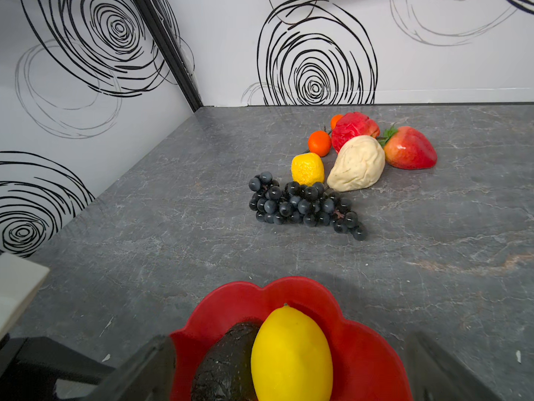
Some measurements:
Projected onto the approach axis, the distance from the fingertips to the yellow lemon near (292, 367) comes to 5.7 centimeters.
